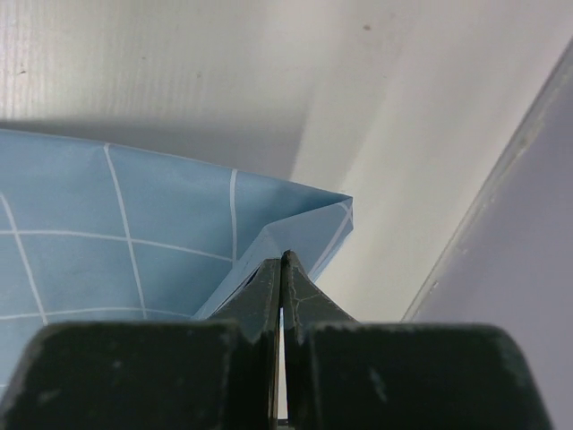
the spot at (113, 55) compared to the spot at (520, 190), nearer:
the spot at (113, 55)
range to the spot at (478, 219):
41.0 centimetres
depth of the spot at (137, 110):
23.5 centimetres
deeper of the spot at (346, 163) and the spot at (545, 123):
the spot at (545, 123)
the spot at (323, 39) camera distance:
24.4 centimetres
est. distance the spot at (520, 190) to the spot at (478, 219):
5.3 centimetres
